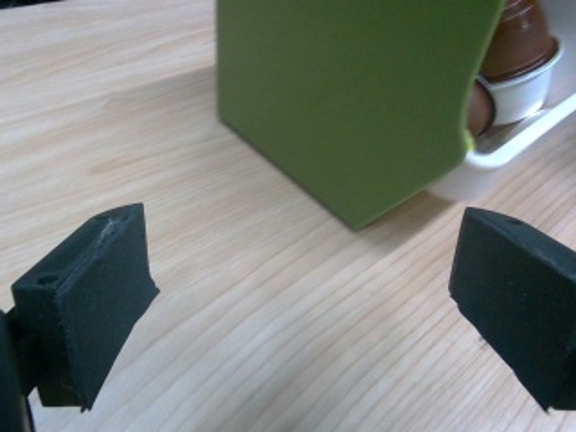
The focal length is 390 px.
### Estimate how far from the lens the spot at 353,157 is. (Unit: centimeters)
17.2 centimeters

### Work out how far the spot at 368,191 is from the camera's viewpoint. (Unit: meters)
0.174 meters

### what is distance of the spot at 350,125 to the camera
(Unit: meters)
0.165 meters

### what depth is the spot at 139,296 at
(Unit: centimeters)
9.2 centimeters

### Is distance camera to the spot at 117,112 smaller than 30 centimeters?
yep

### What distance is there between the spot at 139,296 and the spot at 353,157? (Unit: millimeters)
112 millimeters

